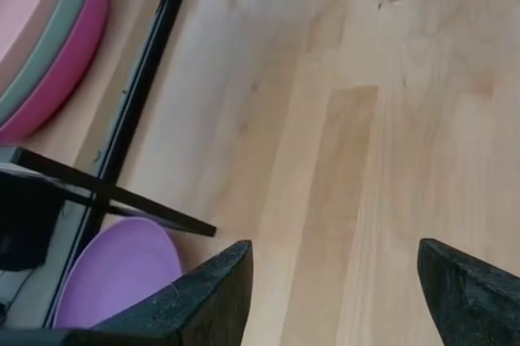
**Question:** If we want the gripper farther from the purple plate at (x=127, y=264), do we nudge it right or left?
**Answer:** Right.

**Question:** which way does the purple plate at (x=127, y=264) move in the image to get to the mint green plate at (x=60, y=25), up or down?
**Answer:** Up.

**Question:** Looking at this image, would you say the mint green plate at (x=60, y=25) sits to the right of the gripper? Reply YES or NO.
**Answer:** NO.

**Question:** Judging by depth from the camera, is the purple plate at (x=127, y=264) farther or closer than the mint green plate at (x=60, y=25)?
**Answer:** Farther.

